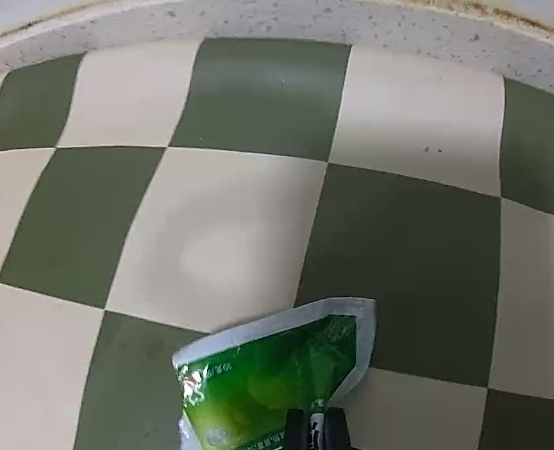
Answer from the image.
Identify the one closer to the camera: the surface at (33, 172) or the surface at (285, 370). -> The surface at (285, 370).
What is the depth value of the surface at (164, 445), in m? -> ~0.15 m.
From where this photo was taken, how far away is the surface at (114, 141), in m? -> ~0.24 m.
Q: distance between the surface at (209, 201) and the surface at (33, 172), in m? -> ~0.14 m.
Depth of the surface at (209, 201) from the viewer, in m? -> ~0.20 m.
